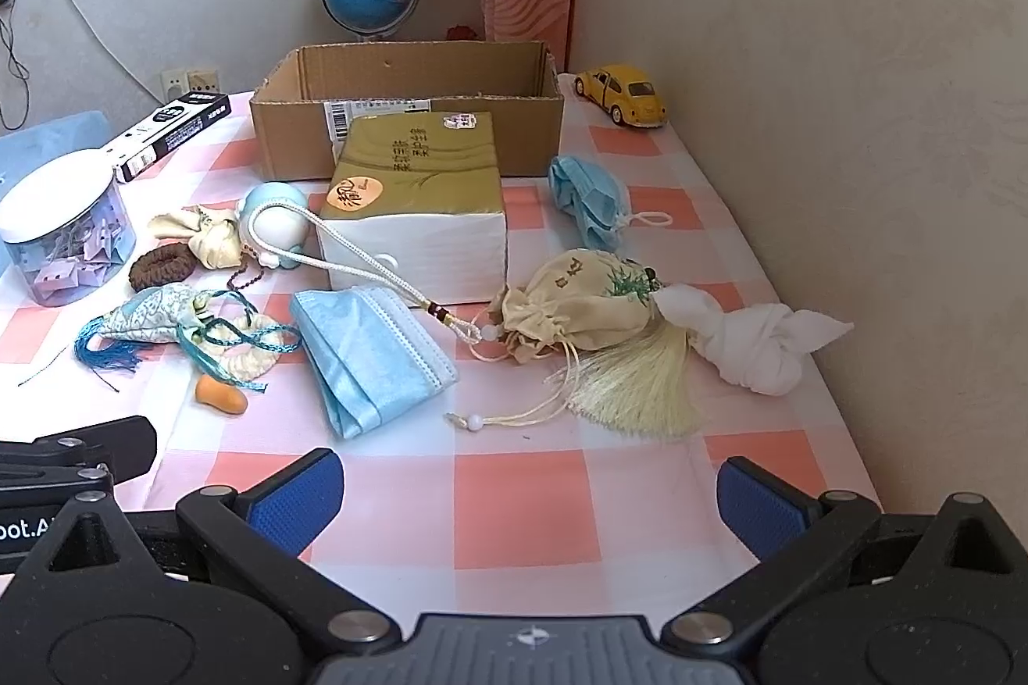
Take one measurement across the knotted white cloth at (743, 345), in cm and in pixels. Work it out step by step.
Physical size ≈ 4.0 cm
Endpoints: (734, 385), (754, 304)
Apparent size = sqrt((754 - 734)^2 + (385 - 304)^2) = 83 px
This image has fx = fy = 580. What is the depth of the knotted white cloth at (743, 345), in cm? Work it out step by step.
Distance = focal length * physical size / apparent size = 580 * 4.0 / 83 = 28.0 cm
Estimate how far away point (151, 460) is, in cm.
15.1
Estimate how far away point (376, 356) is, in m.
0.25
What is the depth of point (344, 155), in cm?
31.8
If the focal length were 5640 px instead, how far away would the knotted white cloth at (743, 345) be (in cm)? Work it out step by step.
Distance = focal length * physical size / apparent size = 5640 * 4.0 / 83 = 271.8 cm
